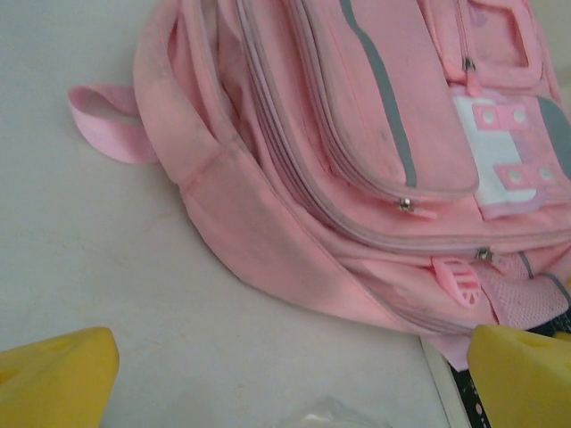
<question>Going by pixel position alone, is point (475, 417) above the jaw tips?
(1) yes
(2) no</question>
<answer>(2) no</answer>
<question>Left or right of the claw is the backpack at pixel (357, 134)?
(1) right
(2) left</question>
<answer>(1) right</answer>
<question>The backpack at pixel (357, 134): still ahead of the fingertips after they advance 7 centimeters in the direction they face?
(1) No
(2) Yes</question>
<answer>(2) Yes</answer>
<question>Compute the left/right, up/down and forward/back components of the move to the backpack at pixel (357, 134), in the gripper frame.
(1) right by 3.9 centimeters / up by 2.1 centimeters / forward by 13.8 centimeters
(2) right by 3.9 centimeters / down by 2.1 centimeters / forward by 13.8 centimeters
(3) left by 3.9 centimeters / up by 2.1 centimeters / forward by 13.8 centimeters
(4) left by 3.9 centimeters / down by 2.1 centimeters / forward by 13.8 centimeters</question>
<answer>(1) right by 3.9 centimeters / up by 2.1 centimeters / forward by 13.8 centimeters</answer>
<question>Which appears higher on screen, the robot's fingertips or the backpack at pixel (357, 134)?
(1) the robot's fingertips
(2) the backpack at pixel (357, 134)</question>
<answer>(2) the backpack at pixel (357, 134)</answer>
